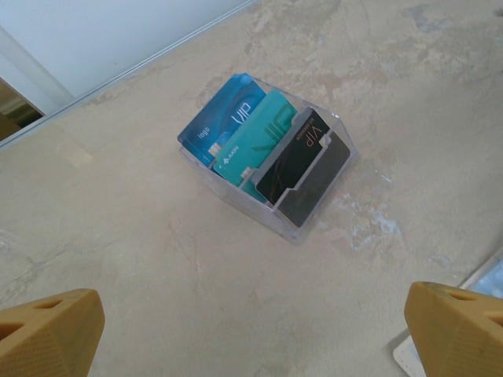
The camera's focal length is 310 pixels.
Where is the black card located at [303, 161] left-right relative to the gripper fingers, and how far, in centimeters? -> right 4 cm
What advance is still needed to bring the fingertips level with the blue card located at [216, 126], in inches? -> approximately 8 in
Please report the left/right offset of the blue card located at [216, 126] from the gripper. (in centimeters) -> left 3 cm
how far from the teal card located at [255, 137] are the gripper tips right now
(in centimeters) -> approximately 19 cm
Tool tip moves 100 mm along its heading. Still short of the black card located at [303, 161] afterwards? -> yes
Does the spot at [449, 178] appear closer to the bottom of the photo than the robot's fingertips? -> no
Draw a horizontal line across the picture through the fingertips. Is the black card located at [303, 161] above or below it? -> above
